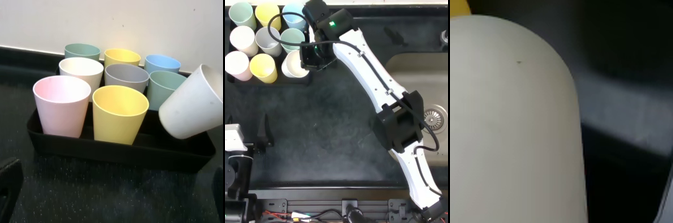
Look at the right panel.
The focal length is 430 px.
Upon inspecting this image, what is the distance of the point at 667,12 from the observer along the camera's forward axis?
16.6 centimetres

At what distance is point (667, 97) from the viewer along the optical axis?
0.178 m

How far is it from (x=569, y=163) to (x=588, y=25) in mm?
101

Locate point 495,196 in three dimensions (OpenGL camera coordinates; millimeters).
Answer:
(-11, -14, -71)

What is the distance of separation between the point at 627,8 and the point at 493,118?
10.4 centimetres

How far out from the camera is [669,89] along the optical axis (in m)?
0.176

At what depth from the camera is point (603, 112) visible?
0.644 ft

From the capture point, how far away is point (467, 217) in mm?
65

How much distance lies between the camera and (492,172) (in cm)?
7.5

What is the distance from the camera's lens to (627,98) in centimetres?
18.7

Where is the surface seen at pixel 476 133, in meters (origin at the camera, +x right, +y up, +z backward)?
(-0.016, -0.004, -0.082)

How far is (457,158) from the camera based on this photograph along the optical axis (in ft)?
0.243

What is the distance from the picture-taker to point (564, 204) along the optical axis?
0.279ft

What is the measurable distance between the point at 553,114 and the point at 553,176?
0.023 m

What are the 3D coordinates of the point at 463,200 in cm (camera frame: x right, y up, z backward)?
(-1.5, -1.4, -6.7)
